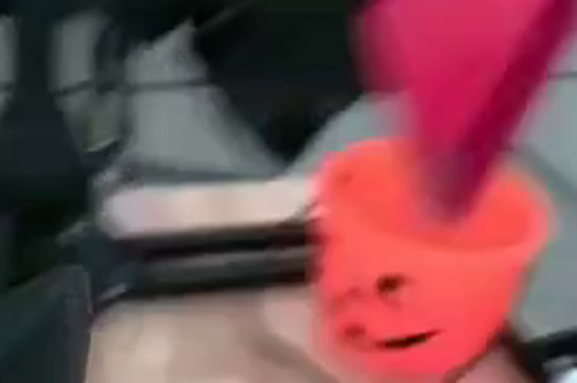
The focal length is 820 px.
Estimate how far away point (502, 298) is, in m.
0.601
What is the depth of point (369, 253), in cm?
59.2
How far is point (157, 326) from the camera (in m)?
0.675
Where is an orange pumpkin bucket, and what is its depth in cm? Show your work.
Position in the image: (419, 273)
Opposite edges: (317, 246), (520, 288)
Size in the image = √((520 - 317)² + (288 - 246)²) = 207 px
Real size ≈ 15.3 cm
Distance = focal length × real size / size in the image = 820 × 15.3 / 207 = 60.6 cm
